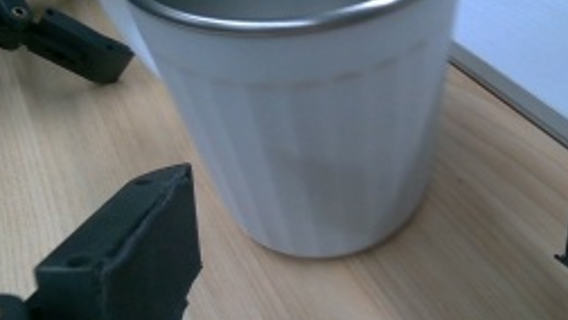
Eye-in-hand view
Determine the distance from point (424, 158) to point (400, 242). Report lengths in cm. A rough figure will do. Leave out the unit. 4
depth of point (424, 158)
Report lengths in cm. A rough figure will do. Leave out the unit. 15
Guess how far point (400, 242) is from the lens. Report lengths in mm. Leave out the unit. 174
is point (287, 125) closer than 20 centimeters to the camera yep
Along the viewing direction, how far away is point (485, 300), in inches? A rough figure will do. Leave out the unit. 6
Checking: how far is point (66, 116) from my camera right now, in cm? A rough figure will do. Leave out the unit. 25
